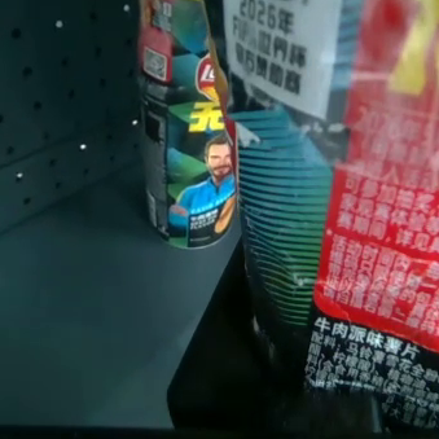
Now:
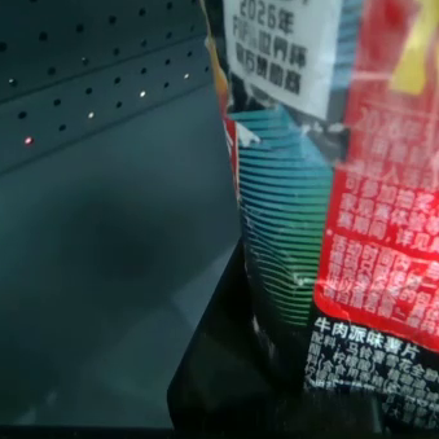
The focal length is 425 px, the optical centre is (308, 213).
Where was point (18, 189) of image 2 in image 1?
[20, 248]
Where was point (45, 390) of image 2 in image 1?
out of view
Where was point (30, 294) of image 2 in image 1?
[34, 353]
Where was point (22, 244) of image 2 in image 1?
[25, 302]
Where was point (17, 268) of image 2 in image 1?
[21, 328]
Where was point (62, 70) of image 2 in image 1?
[59, 133]
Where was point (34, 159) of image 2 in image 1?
[34, 217]
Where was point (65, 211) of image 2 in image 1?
[65, 267]
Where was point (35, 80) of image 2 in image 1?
[34, 145]
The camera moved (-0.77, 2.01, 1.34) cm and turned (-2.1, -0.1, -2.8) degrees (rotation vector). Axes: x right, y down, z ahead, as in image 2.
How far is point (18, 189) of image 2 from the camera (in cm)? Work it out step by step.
Match in image 1: (20, 248)
Lens distortion: small
Without the rotation = (20, 248) rotated by (2.1, 0.1, 2.8) degrees = (21, 218)
Parallax in y = 218 - 189 = 29 px
Pixels from centre = 218 - 213 = 5 px
Depth = (focal length * move down - pixels from centre * move ahead) / parallax = (425 * 2.01 - 5 * 1.34) / 29 = (854.25 - 6.7) / 29 = 847.55 / 29 = 29.2 cm
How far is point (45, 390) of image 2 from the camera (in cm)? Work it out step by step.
Match in image 1: out of view, so can't triangulate
Depth by eye: about 21.8 cm
